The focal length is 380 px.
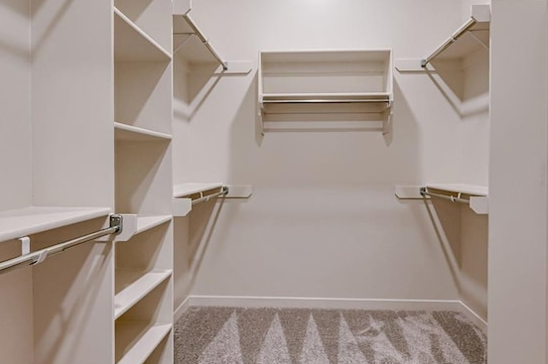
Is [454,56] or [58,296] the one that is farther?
[454,56]

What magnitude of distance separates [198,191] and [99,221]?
945 millimetres

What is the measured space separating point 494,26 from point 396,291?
6.18ft

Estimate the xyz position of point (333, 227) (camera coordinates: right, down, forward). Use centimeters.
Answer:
(45, 35, 292)

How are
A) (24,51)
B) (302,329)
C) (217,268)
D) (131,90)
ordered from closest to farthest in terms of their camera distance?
1. (24,51)
2. (131,90)
3. (302,329)
4. (217,268)

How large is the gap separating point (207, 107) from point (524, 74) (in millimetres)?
2027

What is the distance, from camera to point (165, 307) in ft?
5.85

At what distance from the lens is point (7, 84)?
115cm

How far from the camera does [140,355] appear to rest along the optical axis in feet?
4.87

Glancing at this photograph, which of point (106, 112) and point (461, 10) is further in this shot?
point (461, 10)

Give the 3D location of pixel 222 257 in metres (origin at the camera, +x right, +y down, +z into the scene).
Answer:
(-0.40, 0.58, 2.94)

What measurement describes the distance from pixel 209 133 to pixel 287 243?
104 cm

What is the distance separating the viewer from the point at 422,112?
2.86m

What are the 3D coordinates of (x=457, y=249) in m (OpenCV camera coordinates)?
(1.36, 0.50, 2.85)

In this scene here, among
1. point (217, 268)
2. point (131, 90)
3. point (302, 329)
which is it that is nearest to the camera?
point (131, 90)

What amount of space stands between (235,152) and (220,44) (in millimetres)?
842

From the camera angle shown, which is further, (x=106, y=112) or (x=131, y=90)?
(x=131, y=90)

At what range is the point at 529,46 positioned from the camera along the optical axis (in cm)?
187

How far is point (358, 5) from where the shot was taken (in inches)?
113

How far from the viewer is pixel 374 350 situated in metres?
2.22

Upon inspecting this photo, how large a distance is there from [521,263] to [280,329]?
1.43 meters

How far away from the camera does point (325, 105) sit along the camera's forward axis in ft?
9.39

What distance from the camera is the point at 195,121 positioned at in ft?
9.63
